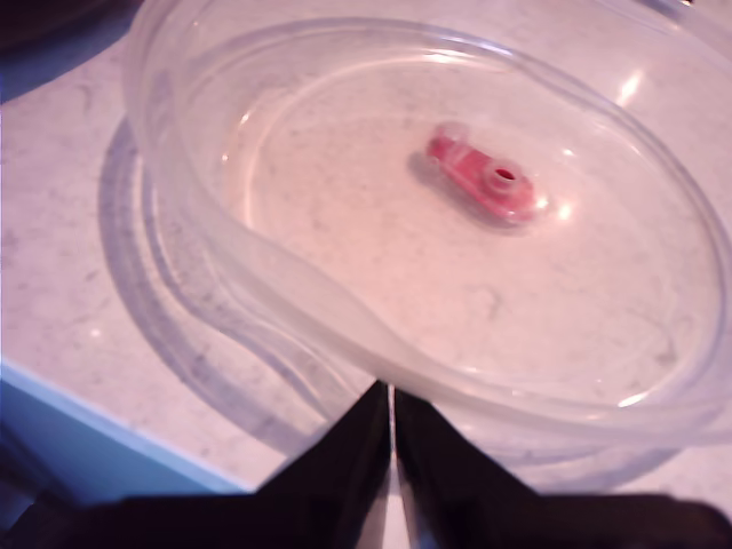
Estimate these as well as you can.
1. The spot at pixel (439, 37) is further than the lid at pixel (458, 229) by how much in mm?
104
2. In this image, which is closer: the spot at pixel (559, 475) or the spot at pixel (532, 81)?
spot at pixel (559, 475)
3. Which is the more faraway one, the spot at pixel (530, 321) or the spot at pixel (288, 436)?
spot at pixel (530, 321)
